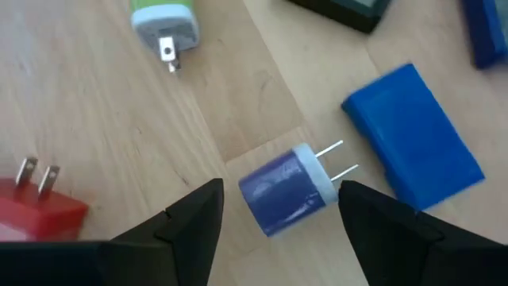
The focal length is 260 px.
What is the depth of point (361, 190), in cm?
8.9
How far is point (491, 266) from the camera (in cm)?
4.3
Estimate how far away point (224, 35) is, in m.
0.139
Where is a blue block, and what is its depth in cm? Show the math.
Position in the image: (394, 110)
Opposite edges: (376, 81), (447, 196)
Apparent span = √((447 - 376)² + (196 - 81)²) = 135 px
Physical span ≈ 5.8 cm
Distance from the camera = focal length × physical span / apparent span = 260 × 5.8 / 135 = 11.2 cm
